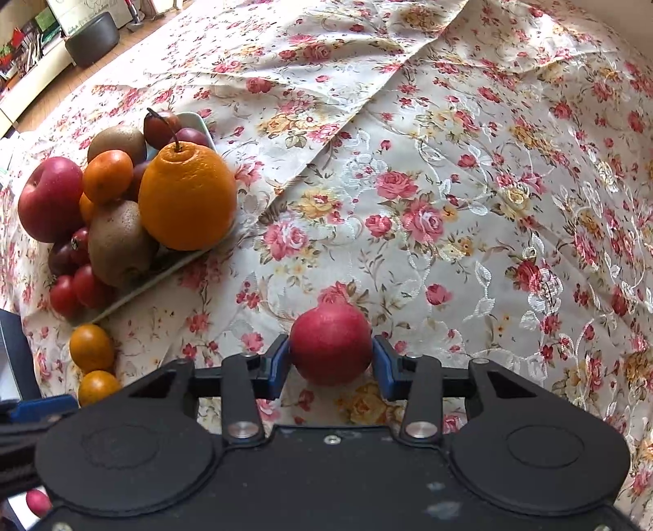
need distance the small red fruit @ (330, 347) to pixel (245, 196)
134 mm

camera to the small red fruit @ (330, 347) distance pls
117 mm

How far is pixel (122, 104) from where the picture was taken?
271 mm

distance from camera to pixel (543, 207)?
188 mm

What's the depth to pixel (434, 384)?
75 mm

how far between pixel (434, 384) and pixel (428, 304)
96 mm

